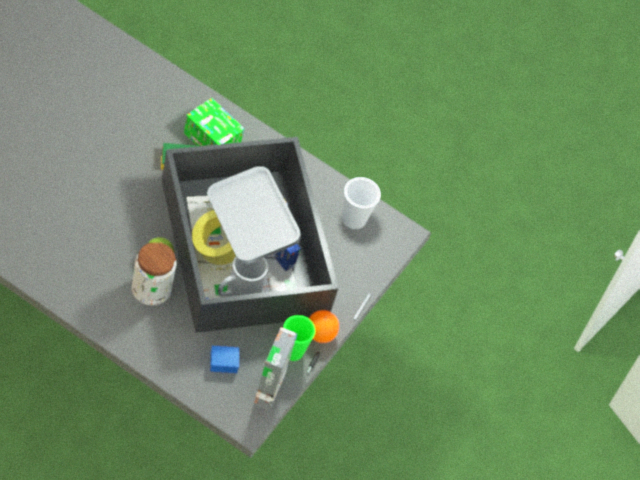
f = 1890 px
What depth does the camera see the block near (224, 359) at (m)?
Somewhere near 4.00 metres.
Checking: how far is the spot at pixel (277, 239) from my camera right now (m)?
The spot at pixel (277, 239) sits about 4.06 metres away.
What is the distance between the box near (275, 369) and the tray near (253, 215), measured point to point (m)?
About 0.42 metres apart.
